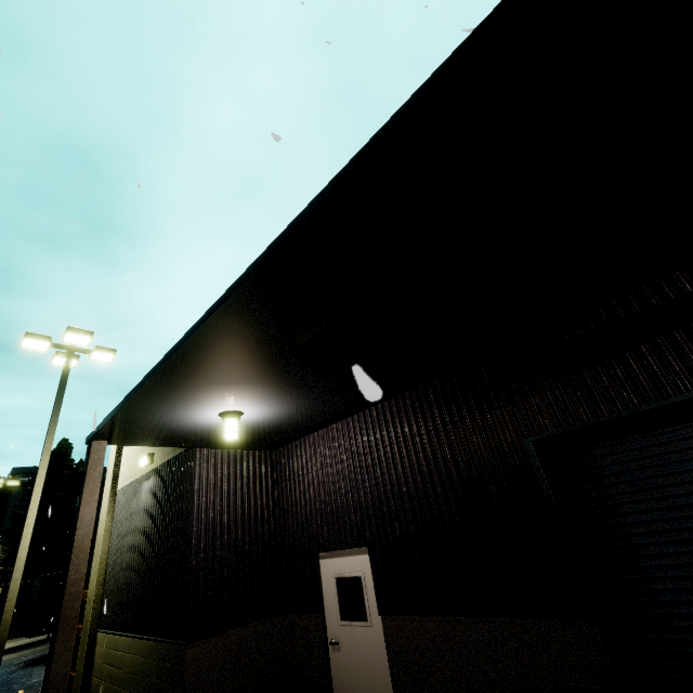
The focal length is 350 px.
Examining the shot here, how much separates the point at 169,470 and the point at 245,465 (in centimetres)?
185

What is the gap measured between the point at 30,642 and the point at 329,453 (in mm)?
30501

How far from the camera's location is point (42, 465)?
9.74m

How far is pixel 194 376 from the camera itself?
14.9ft

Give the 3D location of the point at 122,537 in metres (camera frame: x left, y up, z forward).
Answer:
(6.10, -5.21, 9.45)

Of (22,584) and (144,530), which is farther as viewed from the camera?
(22,584)

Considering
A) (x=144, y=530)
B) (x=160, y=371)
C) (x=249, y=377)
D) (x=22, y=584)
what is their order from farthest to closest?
1. (x=22, y=584)
2. (x=144, y=530)
3. (x=249, y=377)
4. (x=160, y=371)

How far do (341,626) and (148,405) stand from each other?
5.26 metres

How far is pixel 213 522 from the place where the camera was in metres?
7.16

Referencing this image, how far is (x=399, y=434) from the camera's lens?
6.32 m

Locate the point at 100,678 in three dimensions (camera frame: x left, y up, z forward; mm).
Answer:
(5904, -7954, 8305)

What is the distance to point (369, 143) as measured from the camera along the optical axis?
2.24 metres

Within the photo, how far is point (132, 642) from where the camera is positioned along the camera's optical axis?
7520mm

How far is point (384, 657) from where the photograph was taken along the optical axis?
18.5 ft

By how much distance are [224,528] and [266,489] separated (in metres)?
1.29

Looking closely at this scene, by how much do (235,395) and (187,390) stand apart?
704mm

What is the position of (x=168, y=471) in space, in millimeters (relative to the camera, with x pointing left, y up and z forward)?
(4273, -3000, 8312)

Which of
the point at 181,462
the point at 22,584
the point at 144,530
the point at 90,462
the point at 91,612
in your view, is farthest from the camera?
the point at 22,584

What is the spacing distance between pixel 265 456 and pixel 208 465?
149cm

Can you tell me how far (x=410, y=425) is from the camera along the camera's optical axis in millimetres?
6195

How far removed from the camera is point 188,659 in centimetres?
593

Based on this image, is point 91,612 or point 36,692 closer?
point 91,612

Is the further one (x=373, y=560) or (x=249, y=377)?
(x=373, y=560)
